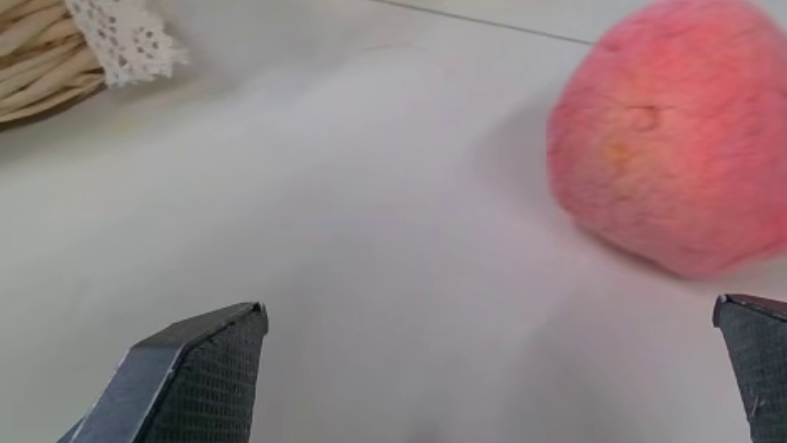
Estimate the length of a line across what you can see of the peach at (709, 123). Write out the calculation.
True size ≈ 5.9 cm
Edges: (635, 255), (770, 18)
Size in the image = sqrt((770 - 635)^2 + (255 - 18)^2) = 273 px
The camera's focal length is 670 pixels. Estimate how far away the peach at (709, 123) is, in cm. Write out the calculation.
Distance from the camera = focal length * true size / size in the image = 670 * 5.9 / 273 = 14.5 cm
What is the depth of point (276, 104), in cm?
23.4
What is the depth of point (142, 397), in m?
0.067
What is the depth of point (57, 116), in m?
0.227
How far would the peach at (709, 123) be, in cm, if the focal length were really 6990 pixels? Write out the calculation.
Distance from the camera = focal length * true size / size in the image = 6990 * 5.9 / 273 = 151.1 cm
